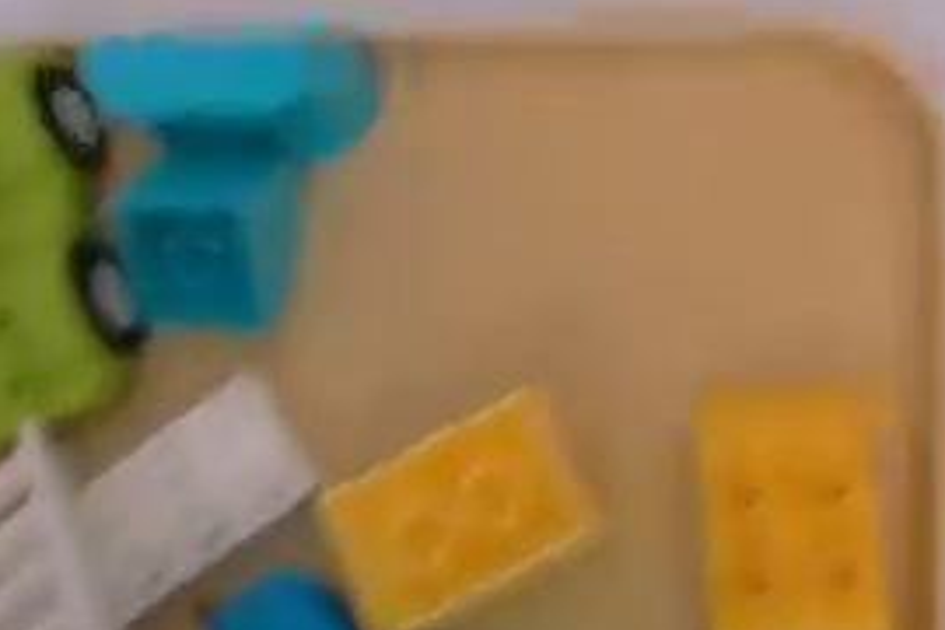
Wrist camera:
Taking its longest dimension, the block near x=470, y=509 measures about 4.9 cm.
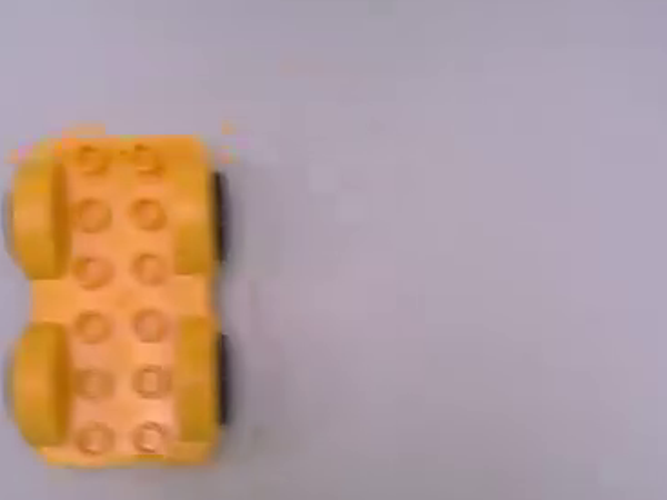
Taking its longest dimension, the studded yellow block near x=111, y=219 measures about 9.0 cm.
